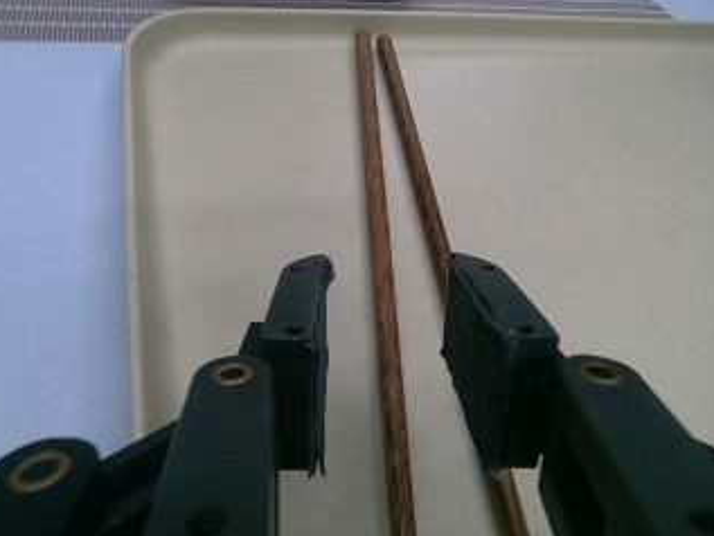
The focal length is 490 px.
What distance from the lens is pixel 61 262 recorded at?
0.135 metres

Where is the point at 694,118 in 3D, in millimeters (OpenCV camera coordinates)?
(168, -75, 248)

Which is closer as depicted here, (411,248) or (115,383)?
(115,383)

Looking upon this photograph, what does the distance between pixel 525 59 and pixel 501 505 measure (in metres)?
0.217

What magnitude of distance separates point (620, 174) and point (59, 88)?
0.740 ft

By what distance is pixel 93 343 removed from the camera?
0.123 m

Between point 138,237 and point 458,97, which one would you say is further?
point 458,97

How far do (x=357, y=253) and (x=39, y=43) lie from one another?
0.158 meters

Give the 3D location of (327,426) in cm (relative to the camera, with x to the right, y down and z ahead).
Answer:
(-0.7, 4.0, 12.3)

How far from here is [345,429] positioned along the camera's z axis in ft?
0.404

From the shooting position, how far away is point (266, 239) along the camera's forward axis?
0.153m

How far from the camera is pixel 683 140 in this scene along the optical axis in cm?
23.3

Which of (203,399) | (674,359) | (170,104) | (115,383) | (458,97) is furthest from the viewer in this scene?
(458,97)

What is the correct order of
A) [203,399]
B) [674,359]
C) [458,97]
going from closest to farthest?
1. [203,399]
2. [674,359]
3. [458,97]

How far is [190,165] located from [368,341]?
86 mm

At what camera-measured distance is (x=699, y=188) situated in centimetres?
21.3

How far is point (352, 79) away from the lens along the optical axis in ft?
0.695

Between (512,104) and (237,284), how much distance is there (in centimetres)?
15.6

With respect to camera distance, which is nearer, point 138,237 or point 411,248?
point 138,237

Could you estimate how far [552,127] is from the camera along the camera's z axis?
220 mm

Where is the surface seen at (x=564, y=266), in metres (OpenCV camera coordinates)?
(0.071, 0.000, 0.170)

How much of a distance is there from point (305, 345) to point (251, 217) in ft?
0.302

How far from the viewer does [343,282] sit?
0.489 feet
